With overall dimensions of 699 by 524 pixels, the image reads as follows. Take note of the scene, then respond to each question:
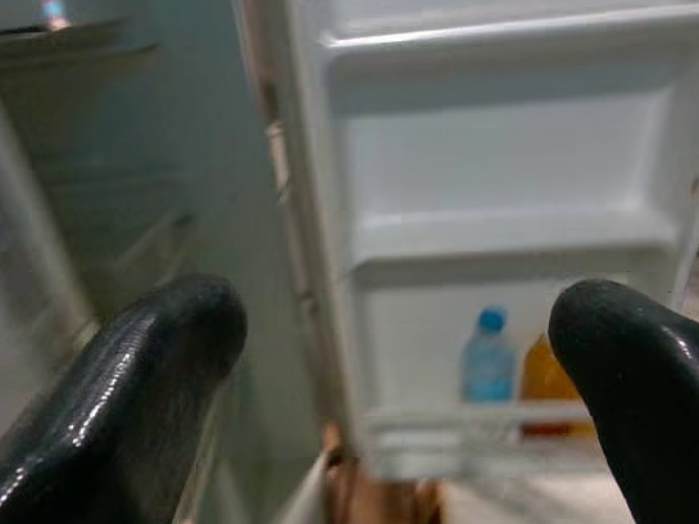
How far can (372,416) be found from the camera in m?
0.61

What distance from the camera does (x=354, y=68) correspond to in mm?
426

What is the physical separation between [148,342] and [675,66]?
47.3cm

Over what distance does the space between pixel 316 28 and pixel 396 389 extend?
0.39 metres

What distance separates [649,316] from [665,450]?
0.02 m

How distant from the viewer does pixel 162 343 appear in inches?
2.92

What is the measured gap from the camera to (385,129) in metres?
0.46

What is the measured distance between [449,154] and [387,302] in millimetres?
160

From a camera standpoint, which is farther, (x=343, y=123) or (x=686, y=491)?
(x=343, y=123)

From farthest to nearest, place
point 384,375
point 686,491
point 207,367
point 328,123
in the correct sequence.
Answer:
point 384,375 → point 328,123 → point 207,367 → point 686,491

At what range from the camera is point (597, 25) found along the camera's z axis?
38.4 cm

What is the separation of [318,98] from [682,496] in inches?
15.65

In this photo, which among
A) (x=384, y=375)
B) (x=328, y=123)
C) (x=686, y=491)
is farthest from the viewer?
(x=384, y=375)

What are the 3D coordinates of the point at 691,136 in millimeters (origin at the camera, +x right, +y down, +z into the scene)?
(279, -102, 419)

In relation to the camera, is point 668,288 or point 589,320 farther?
point 668,288

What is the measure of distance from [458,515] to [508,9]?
2.592ft

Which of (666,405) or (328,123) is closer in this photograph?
(666,405)

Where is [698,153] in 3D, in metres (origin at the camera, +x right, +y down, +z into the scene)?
(0.284, -0.088, 0.418)

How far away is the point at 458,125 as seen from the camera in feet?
1.47

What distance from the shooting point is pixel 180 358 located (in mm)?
78

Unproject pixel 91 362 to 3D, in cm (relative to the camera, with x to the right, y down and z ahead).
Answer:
(-3.3, 1.3, 6.8)

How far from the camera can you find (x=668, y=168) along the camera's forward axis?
1.464 ft

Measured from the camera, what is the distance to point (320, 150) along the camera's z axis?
1.450 feet
